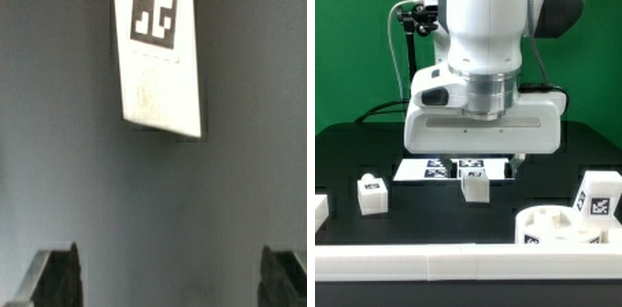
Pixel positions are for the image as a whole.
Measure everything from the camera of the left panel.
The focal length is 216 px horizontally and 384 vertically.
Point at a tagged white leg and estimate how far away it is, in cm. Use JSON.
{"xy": [162, 72], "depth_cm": 9.6}
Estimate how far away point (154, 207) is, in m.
0.134
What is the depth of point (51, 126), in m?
0.133
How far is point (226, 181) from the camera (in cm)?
13.3
